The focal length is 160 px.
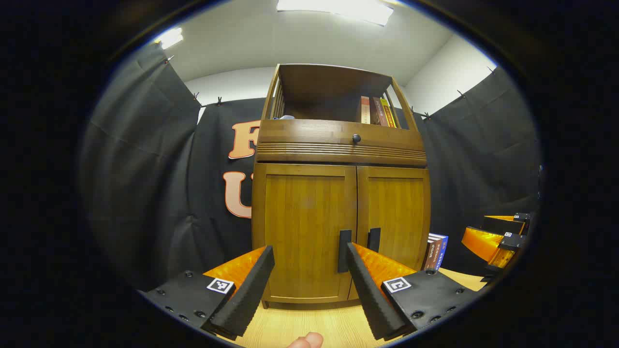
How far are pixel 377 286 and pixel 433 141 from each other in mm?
1489

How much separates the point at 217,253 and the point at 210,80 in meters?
2.78

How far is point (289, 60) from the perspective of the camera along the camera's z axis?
1686 millimetres

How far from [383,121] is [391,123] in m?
0.04

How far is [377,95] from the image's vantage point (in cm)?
72.3

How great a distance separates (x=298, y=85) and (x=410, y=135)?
0.64m

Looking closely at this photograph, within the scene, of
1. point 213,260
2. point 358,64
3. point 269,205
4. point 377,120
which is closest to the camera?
point 269,205

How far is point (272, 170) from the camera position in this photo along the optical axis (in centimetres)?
39.8

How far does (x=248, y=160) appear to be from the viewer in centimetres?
90.2

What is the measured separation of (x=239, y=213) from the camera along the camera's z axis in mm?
859

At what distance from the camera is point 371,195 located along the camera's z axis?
1.331ft

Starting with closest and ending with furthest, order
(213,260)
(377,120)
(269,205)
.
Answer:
(269,205) → (377,120) → (213,260)

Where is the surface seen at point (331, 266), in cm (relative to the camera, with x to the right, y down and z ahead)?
(6.3, 28.5, 36.2)

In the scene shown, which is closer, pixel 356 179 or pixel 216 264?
pixel 356 179

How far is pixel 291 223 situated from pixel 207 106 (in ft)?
4.23

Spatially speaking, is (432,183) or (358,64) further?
(358,64)

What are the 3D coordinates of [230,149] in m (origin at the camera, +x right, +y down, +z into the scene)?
(-0.517, -0.204, 0.918)

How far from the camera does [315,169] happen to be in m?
0.41

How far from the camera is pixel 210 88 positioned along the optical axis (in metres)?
1.69

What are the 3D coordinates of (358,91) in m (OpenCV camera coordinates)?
(0.284, -0.551, 0.720)

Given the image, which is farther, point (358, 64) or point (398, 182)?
point (358, 64)

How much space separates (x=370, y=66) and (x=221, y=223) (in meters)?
2.77

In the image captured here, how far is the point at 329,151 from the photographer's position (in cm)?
42.4
